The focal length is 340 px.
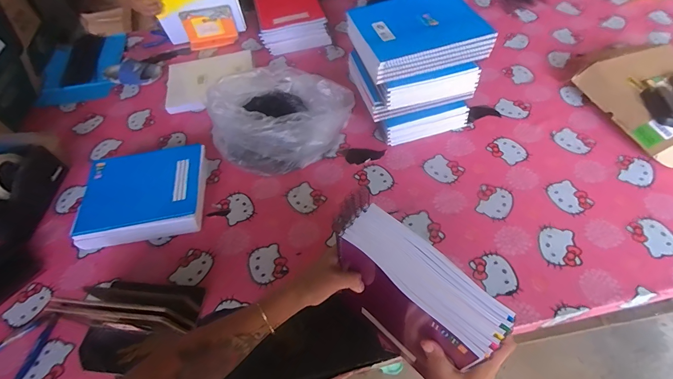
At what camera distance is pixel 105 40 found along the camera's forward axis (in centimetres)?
125.7

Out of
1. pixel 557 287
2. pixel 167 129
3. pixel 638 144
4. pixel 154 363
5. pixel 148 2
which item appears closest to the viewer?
pixel 154 363

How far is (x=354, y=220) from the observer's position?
43.2cm

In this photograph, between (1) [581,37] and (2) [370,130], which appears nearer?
(2) [370,130]

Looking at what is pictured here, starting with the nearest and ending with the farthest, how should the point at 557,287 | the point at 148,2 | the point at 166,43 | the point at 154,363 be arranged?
the point at 154,363 < the point at 557,287 < the point at 148,2 < the point at 166,43

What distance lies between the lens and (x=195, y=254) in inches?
28.09

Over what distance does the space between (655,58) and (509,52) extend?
1.115 feet

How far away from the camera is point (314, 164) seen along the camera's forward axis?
0.826m

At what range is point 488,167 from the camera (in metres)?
0.780

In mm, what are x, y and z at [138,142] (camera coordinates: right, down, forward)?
(-559, -133, 947)

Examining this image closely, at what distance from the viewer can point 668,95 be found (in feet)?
2.417

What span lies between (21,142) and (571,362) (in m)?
1.943

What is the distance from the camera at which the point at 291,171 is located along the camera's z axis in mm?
809

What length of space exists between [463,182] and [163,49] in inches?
44.82

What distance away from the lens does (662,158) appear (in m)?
0.718

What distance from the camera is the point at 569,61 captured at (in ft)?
3.223

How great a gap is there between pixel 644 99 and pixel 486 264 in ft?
1.812

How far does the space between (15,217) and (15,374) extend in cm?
35.7

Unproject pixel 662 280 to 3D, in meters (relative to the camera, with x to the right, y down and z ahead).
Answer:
(0.588, 0.164, 0.606)

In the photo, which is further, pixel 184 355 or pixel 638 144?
pixel 638 144

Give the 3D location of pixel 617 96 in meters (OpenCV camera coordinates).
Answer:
(0.668, -0.220, 0.798)

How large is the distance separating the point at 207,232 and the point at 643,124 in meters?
1.000

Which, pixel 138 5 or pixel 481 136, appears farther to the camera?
pixel 138 5
